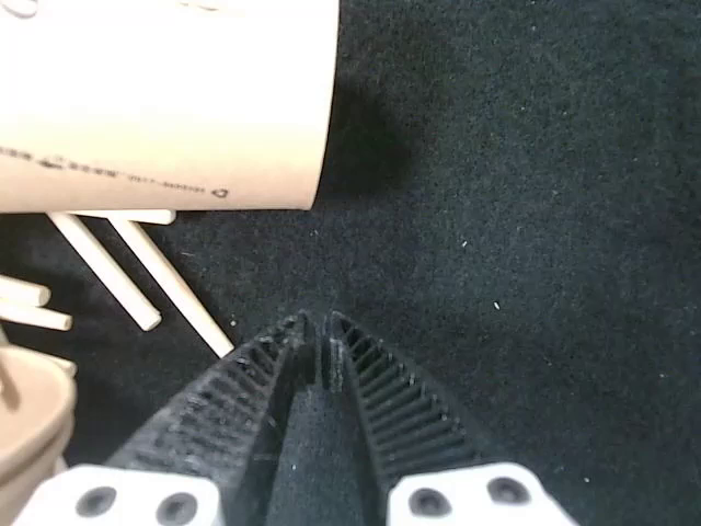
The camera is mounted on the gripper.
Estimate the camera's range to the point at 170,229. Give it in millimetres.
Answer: Its depth is about 139 millimetres.
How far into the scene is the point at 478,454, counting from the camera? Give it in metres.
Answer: I'd say 0.086 metres.
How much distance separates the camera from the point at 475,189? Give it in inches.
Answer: Estimated at 5.6 inches.
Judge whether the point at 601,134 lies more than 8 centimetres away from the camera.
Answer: Yes.
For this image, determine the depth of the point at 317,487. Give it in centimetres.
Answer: The point at 317,487 sits about 13.6 centimetres away.
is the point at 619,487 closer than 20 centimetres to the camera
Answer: Yes.
